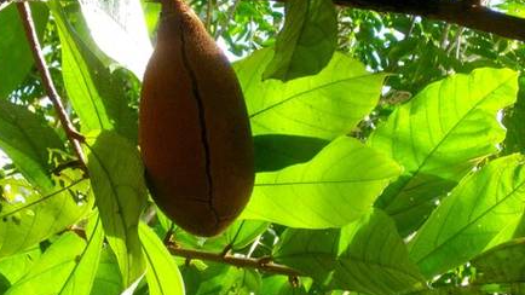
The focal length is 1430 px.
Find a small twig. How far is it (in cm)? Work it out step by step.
Location: (48, 80)
Edges: (18, 1), (84, 166)
Size in pixels = sqrt((84 - 18)^2 + (166 - 1)^2) = 178 px
True size: about 15.5 cm
Distance = focal length * true size / size in pixels = 1430 * 15.5 / 178 = 124.5 cm
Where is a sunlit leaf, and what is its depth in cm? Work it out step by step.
Location: (323, 188)
Edges: (242, 214), (397, 165)
Size in pixels = sqrt((397 - 242)^2 + (214 - 165)^2) = 163 px
True size: about 14.0 cm
Distance = focal length * true size / size in pixels = 1430 * 14.0 / 163 = 122.8 cm
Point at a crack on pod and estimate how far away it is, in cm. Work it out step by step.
Location: (202, 120)
Edges: (180, 16), (217, 226)
Size in pixels = sqrt((217 - 180)^2 + (226 - 16)^2) = 213 px
True size: about 15.3 cm
Distance = focal length * true size / size in pixels = 1430 * 15.3 / 213 = 102.7 cm
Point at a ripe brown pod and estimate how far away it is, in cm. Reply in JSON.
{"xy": [195, 126], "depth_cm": 101.9}
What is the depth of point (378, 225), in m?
1.349
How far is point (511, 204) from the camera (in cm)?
140.3
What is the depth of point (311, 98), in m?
1.244
